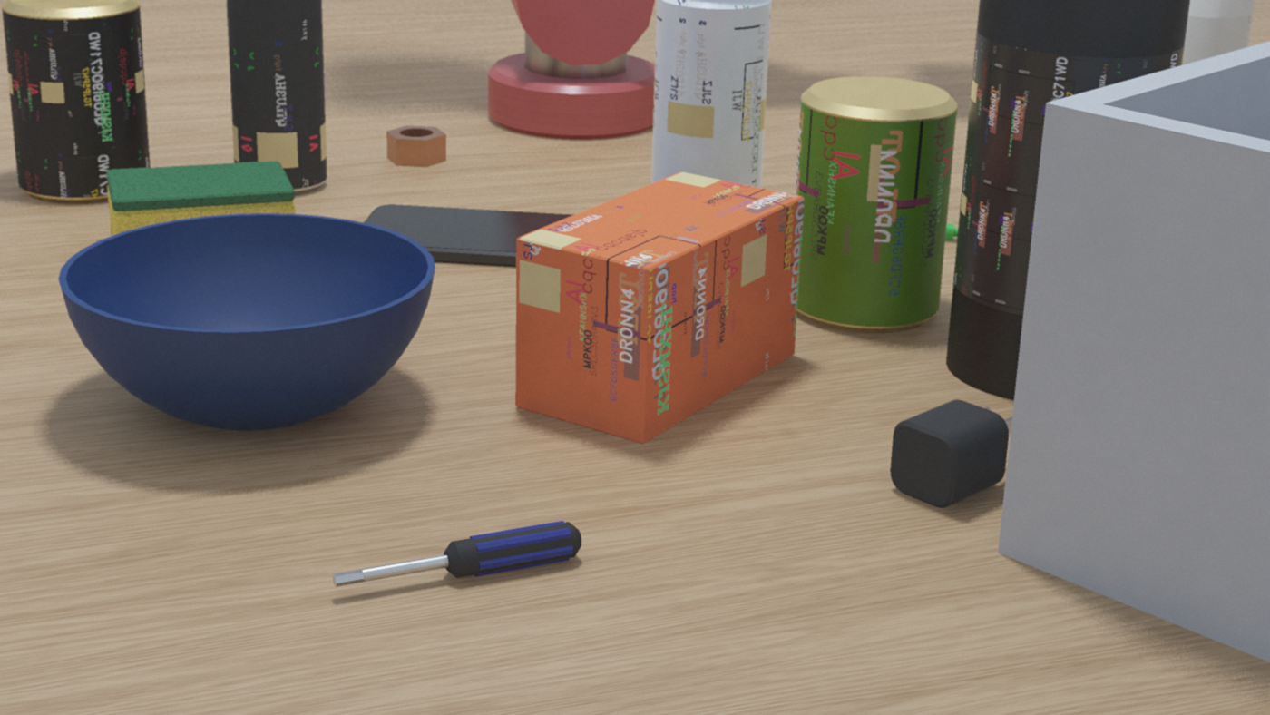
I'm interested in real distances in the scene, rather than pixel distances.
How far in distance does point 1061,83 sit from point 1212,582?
24.0 centimetres

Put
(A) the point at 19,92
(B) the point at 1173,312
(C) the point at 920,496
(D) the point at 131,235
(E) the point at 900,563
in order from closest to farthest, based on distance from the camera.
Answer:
(B) the point at 1173,312 → (E) the point at 900,563 → (C) the point at 920,496 → (D) the point at 131,235 → (A) the point at 19,92

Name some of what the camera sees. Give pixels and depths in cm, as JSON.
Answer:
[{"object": "charger", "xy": [949, 453], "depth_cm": 74.0}]

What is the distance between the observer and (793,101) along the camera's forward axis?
136.4 cm

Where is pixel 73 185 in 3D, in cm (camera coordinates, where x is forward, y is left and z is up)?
(108.1, 31.2, 9.6)

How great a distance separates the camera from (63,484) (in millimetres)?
749

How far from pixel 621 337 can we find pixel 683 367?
3.7 cm

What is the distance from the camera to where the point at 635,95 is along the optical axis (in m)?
1.251

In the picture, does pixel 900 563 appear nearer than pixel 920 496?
Yes

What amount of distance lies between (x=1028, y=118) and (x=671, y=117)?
0.895ft

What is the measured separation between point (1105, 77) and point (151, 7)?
3.325ft

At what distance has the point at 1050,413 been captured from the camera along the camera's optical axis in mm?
686

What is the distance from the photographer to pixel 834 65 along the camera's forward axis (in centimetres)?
147.3

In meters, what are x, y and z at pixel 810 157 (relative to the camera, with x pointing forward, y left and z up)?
(0.916, -0.083, 0.094)

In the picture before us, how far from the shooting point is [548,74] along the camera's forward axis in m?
1.259

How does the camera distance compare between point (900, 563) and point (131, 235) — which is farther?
point (131, 235)

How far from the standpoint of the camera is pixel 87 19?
1051 millimetres

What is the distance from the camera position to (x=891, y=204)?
2.965 ft
